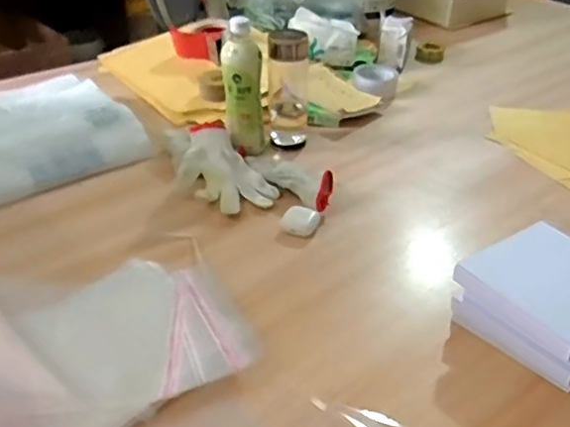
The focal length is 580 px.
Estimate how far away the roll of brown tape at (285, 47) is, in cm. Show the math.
Edge pixels: (267, 45), (309, 45)
Actual span ≈ 6.7 cm
Apparent span = 309 - 267 = 42 px
Depth = focal length * actual span / apparent span = 580 * 6.7 / 42 = 92.5 cm
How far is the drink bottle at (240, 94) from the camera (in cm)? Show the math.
Edge pixels: (240, 16), (247, 155)
Actual span ≈ 22.4 cm
Apparent span = sqrt((247 - 240)^2 + (155 - 16)^2) = 139 px
Depth = focal length * actual span / apparent span = 580 * 22.4 / 139 = 93.5 cm
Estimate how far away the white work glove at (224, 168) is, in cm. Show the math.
Edge pixels: (190, 125), (262, 208)
Actual span ≈ 16.8 cm
Apparent span = sqrt((262 - 190)^2 + (208 - 125)^2) = 110 px
Depth = focal length * actual span / apparent span = 580 * 16.8 / 110 = 88.6 cm
